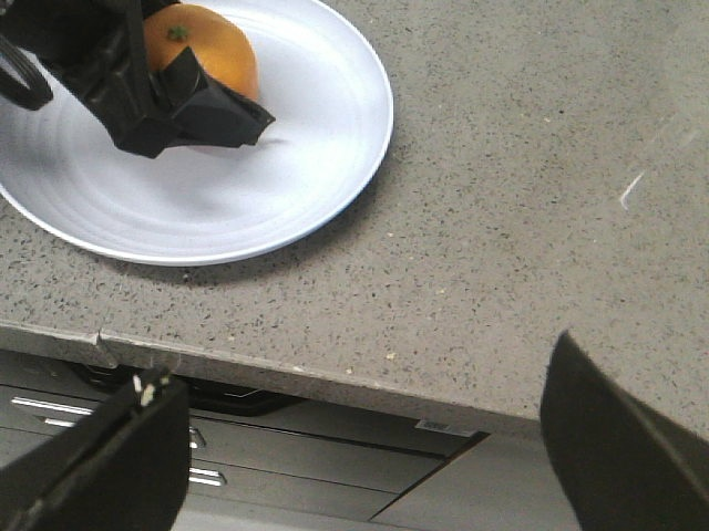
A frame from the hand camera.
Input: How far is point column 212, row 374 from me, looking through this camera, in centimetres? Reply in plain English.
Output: It's about 28 cm away.
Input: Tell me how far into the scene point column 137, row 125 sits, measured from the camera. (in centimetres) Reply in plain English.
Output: That's 23 cm.
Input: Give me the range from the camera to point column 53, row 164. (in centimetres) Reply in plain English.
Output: About 31 cm from the camera.
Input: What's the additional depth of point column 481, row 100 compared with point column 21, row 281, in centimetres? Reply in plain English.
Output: About 10 cm.
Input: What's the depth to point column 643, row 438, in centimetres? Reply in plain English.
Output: Maybe 8 cm.
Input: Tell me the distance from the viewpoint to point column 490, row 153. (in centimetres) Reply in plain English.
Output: I'd say 35 cm.
